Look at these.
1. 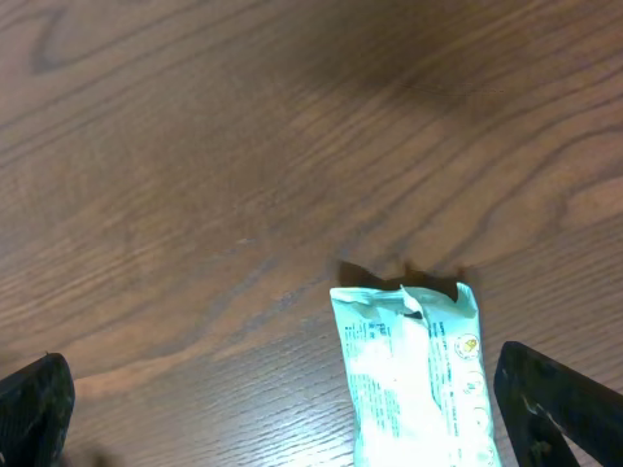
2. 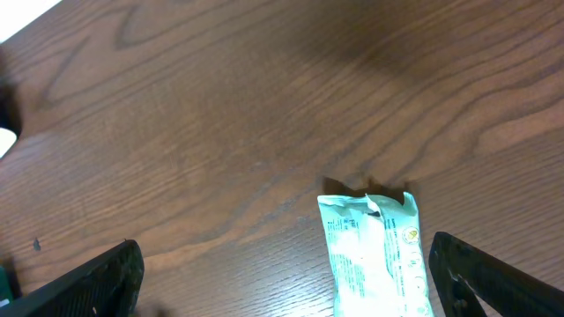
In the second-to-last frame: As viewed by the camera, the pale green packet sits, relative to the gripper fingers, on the right.
